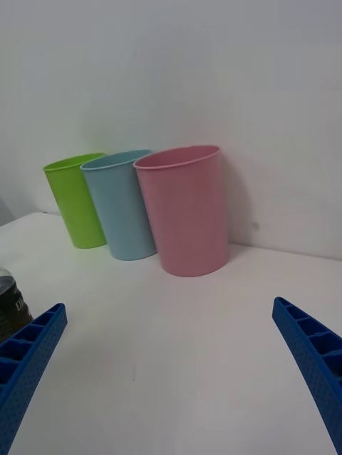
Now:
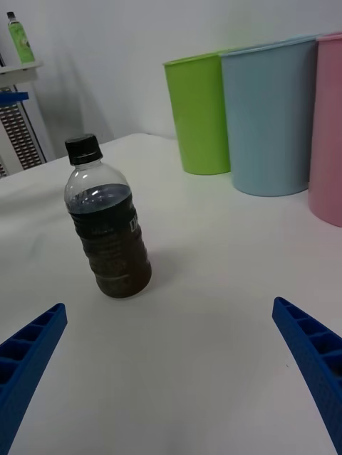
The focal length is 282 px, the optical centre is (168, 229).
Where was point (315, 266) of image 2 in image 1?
[156, 308]
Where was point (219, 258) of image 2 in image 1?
[94, 315]
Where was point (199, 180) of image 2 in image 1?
[85, 253]
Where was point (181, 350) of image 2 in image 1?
[61, 388]
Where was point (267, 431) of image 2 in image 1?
[112, 419]
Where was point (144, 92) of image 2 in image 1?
[36, 179]
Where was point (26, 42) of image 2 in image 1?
out of view
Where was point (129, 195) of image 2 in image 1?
[13, 284]
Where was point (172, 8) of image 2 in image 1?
[49, 122]
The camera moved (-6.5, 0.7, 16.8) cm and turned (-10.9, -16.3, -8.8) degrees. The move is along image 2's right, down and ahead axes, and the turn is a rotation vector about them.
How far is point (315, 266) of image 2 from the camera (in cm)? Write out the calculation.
Match in image 1: (156, 308)
Lens distortion: small
Without the rotation = (156, 308) rotated by (10.9, 16.3, 8.8) degrees = (229, 257)
Disparity in x = 229 - 315 = -86 px
Pixels from centre = 229 - 168 = 61 px
Depth = (focal length · move right - pixels from centre · move ahead) / disparity = (282 · (-6.5) - 61 · 16.8) / (-86) = (-1833 - 1024.8) / (-86) = -2857.8 / (-86) = 33.2 cm
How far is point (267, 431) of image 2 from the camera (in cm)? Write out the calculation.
Match in image 1: (112, 419)
Lens distortion: too large to triangulate
Depth ≈ 19.6 cm
